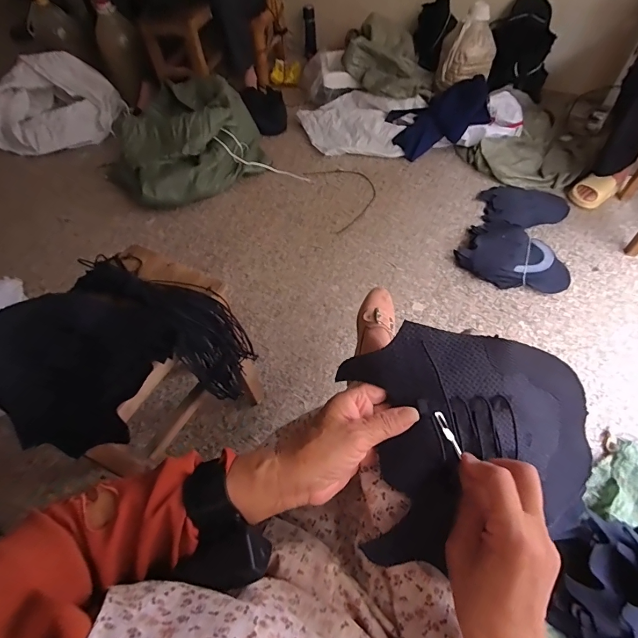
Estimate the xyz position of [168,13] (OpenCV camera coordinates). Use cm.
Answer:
(-54.2, -109.8, 134.5)

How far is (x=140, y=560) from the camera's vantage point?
0.286 metres

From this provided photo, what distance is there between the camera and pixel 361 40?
4.902 feet

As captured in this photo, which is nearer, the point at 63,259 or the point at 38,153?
the point at 63,259

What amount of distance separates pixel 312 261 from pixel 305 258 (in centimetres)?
2.9

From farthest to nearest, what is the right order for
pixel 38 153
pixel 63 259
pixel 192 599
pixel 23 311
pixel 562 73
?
pixel 562 73 → pixel 38 153 → pixel 63 259 → pixel 23 311 → pixel 192 599

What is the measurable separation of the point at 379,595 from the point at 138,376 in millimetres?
381

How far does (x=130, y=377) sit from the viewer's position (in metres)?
0.496

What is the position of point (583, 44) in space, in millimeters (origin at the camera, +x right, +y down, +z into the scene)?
(1183, -1226, 1672)

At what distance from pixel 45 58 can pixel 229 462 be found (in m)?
1.790

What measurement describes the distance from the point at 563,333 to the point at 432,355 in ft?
2.831

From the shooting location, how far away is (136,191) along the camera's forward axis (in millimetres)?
1263

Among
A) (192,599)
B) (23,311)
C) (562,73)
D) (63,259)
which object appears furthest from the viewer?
(562,73)

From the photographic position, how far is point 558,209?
4.100 ft

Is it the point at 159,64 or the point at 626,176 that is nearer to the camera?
the point at 626,176

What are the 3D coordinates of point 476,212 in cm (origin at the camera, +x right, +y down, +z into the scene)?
(54.0, -36.3, 128.0)

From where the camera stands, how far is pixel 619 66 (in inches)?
61.73

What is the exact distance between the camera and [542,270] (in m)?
1.060

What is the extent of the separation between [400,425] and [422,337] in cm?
8.2

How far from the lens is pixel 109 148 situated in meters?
1.437

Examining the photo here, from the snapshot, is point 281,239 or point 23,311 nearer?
point 23,311

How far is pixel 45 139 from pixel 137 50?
0.506m

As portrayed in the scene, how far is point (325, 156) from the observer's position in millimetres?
1453
